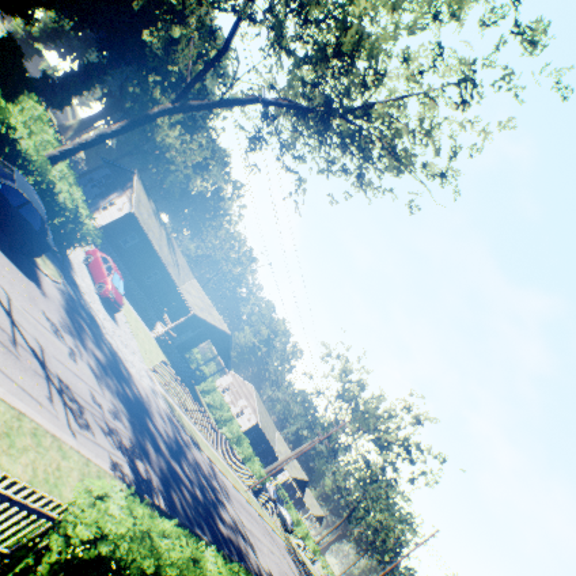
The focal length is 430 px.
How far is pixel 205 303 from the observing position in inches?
1867

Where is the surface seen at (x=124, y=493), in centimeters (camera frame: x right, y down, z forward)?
(-264, 329, 682)

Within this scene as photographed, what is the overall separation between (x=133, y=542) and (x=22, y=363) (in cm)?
636

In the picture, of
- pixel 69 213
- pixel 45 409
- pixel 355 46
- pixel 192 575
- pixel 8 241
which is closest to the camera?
pixel 192 575

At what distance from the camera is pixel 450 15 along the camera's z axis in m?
16.8

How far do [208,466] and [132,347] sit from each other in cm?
973

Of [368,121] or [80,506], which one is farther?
[368,121]

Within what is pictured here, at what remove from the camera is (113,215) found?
125ft

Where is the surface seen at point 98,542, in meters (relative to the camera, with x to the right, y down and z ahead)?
(-2.73, 3.65, 6.09)

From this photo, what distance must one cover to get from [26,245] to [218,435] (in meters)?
26.1

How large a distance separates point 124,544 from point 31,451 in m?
3.56

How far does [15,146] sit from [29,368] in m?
10.8

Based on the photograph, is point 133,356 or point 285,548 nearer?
point 133,356

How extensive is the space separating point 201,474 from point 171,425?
343cm

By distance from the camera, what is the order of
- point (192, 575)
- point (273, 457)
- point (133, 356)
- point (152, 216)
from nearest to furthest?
1. point (192, 575)
2. point (133, 356)
3. point (152, 216)
4. point (273, 457)

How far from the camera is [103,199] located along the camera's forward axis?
4025 cm

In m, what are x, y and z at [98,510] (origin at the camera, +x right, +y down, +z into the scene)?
(-2.74, 3.20, 6.12)

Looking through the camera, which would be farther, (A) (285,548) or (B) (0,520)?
(A) (285,548)

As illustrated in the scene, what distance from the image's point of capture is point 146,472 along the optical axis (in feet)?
50.7

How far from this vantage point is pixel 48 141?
90.6 feet

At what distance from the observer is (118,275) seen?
1072 inches

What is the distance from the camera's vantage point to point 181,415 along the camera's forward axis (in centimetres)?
2984

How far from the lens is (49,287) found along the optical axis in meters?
16.8
